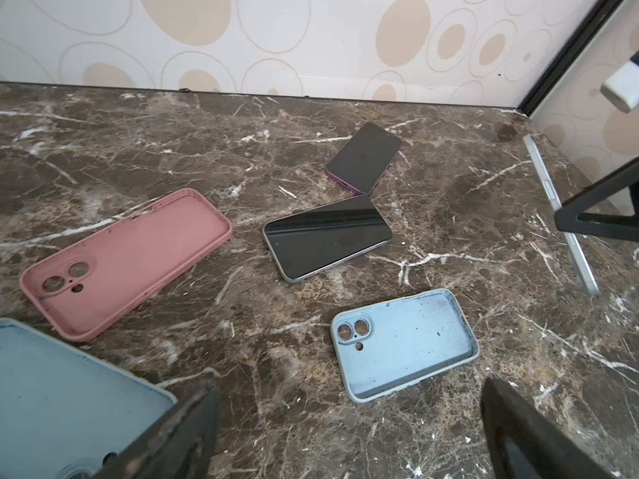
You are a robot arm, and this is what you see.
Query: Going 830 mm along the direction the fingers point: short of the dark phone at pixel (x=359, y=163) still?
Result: No.
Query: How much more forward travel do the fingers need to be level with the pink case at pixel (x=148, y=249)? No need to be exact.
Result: 170 mm.
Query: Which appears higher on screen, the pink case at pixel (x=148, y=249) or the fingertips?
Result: The pink case at pixel (x=148, y=249).
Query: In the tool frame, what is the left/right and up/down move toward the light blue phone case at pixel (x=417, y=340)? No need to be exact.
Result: Right: 70 mm / down: 129 mm.
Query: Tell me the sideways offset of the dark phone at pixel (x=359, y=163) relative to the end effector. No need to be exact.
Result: Right: 17 mm.
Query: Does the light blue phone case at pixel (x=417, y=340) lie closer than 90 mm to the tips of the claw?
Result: No.
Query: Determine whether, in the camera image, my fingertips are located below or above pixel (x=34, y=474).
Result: Above.
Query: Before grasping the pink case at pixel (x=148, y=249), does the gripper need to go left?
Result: Yes.
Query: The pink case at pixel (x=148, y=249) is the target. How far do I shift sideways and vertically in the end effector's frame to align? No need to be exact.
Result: Left: 186 mm / down: 38 mm.
